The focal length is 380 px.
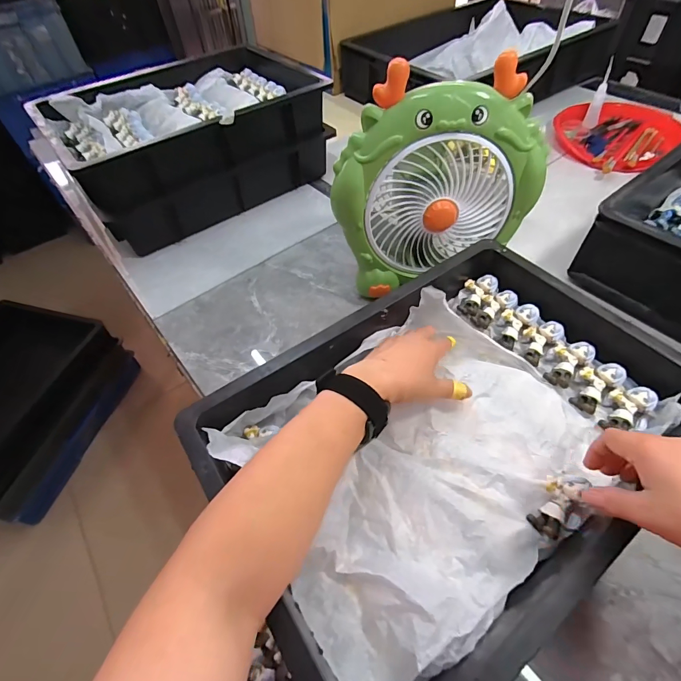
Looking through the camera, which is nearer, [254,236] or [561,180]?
[254,236]

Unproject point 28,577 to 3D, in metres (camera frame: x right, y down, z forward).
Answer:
(-1.059, 0.804, 1.287)

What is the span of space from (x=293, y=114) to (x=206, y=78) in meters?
0.261

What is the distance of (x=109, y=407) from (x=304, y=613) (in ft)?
5.160

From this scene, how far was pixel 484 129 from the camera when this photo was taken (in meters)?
0.410

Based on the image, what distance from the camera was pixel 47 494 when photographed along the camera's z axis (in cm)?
142.9

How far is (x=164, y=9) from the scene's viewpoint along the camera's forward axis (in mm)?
1445

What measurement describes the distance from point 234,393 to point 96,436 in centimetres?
150.7

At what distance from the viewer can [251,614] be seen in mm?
229

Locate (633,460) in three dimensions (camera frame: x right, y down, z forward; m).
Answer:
(0.212, 0.087, 0.274)

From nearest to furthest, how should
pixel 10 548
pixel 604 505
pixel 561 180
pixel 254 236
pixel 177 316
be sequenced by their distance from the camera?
pixel 604 505 → pixel 177 316 → pixel 254 236 → pixel 561 180 → pixel 10 548

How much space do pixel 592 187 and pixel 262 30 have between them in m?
0.934

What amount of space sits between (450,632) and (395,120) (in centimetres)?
46.1

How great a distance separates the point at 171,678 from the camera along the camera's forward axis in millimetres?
189

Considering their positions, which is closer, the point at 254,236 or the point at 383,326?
the point at 383,326

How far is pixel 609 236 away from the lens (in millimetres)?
498

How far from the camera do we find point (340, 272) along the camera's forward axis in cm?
60.3

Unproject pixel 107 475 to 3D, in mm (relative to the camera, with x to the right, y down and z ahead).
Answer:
(-916, 531, 1492)

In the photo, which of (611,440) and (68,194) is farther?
(68,194)

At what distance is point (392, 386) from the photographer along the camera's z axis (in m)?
0.327

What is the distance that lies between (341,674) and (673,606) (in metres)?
0.293

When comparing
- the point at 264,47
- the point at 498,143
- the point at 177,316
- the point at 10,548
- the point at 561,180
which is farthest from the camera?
the point at 10,548

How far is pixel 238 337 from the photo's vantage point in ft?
1.752
